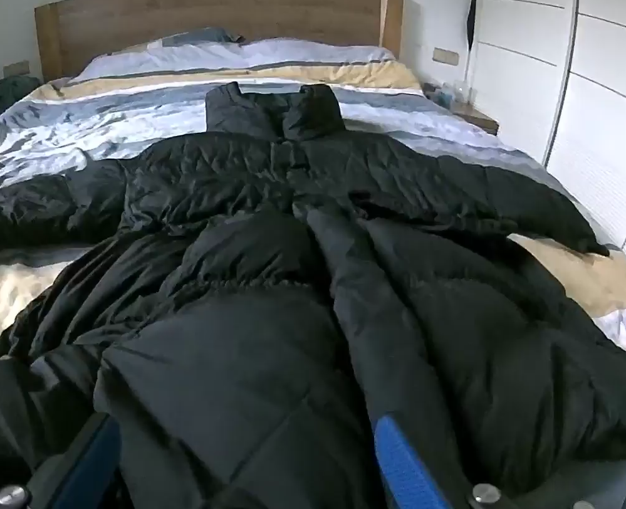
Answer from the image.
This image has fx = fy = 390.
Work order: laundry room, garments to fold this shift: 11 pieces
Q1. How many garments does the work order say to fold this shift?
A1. 11 pieces

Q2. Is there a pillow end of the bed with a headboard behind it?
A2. Yes, there is a headboard at the far end of the bed.

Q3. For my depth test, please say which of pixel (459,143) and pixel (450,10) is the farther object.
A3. pixel (450,10)

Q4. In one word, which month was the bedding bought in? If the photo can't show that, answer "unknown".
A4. Unknown

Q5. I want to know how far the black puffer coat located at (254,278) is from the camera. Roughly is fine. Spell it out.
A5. thirty-one centimetres

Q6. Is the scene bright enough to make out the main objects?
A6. Yes, the room is lit well enough to see the main objects clearly.

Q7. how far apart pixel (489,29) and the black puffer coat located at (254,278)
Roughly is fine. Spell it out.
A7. two hundred twenty centimetres

